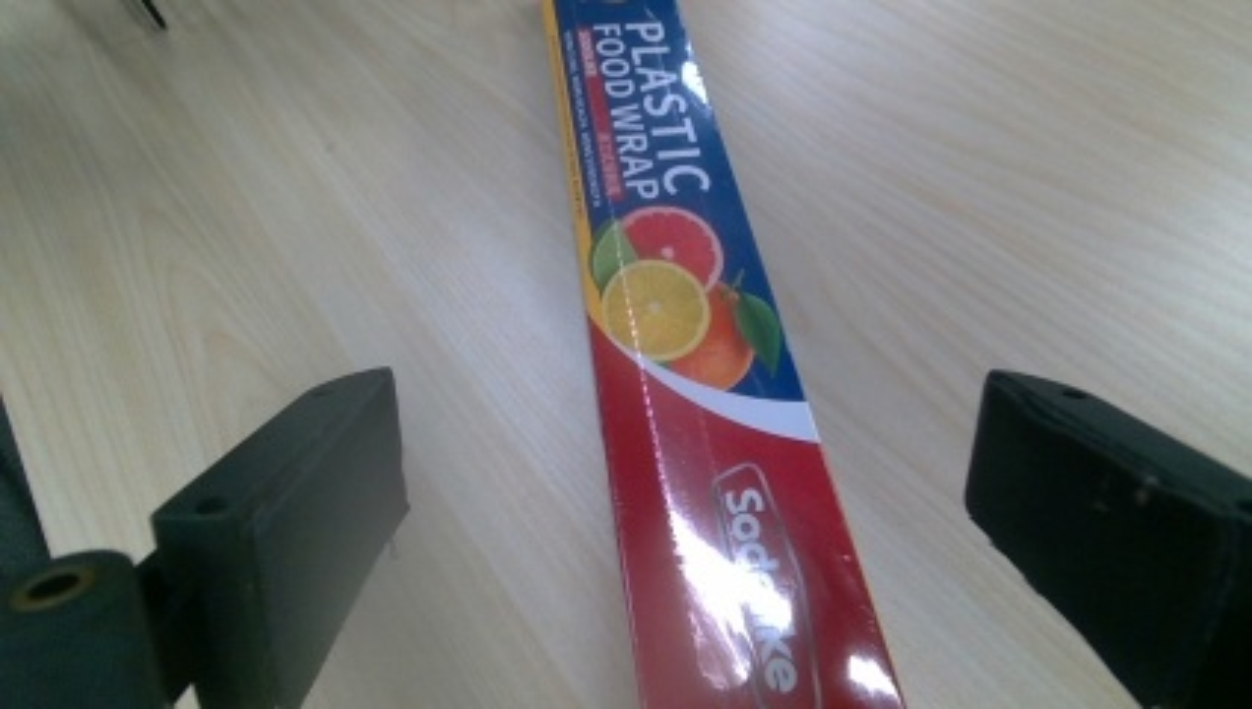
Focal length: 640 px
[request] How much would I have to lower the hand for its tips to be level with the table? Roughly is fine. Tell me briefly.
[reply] The drop is 4 inches.
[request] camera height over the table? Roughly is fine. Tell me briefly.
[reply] The camera is at 8 inches.
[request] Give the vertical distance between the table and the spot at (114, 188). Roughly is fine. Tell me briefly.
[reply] It's 0 inches up.
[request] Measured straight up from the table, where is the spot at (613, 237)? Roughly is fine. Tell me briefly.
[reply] Its height is 2 inches.
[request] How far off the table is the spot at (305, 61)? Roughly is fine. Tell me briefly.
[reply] It's 0 inches up.
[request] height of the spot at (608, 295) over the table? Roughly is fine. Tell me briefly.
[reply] Its height is 2 inches.
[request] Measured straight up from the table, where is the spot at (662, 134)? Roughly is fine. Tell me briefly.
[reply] It's 2 inches up.
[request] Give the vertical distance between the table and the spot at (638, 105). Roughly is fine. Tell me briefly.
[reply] Its height is 2 inches.
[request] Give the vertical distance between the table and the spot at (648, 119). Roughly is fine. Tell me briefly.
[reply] Its height is 2 inches.
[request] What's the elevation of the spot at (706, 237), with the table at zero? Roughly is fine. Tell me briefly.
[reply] Its height is 2 inches.
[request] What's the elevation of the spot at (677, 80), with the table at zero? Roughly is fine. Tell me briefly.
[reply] It's 2 inches up.
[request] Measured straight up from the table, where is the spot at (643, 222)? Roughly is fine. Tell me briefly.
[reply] Its height is 2 inches.
